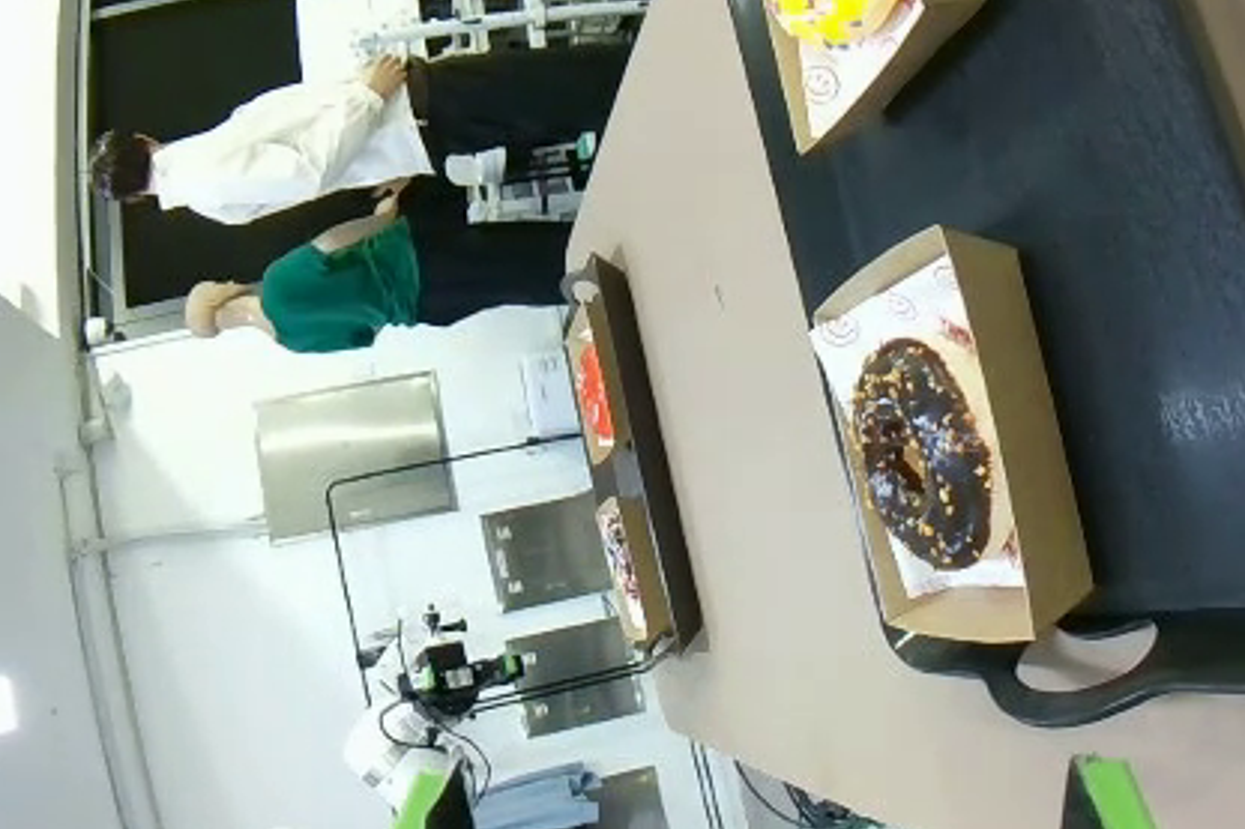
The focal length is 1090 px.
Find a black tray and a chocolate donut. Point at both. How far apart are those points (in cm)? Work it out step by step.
Black tray: pixel (1057, 133), depth: about 33.7 cm
Chocolate donut: pixel (917, 435), depth: about 41.1 cm
Difference across the image: about 10.5 cm
Depth difference = 41.1 - 33.7 = 7.4 cm
Total distance = sqrt(difference across the image^2 + depth difference^2) = sqrt(10.5^2 + 7.4^2) = 12.8 cm
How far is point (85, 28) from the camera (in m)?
3.561
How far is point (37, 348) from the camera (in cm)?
334.9
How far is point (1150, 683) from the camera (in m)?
0.308
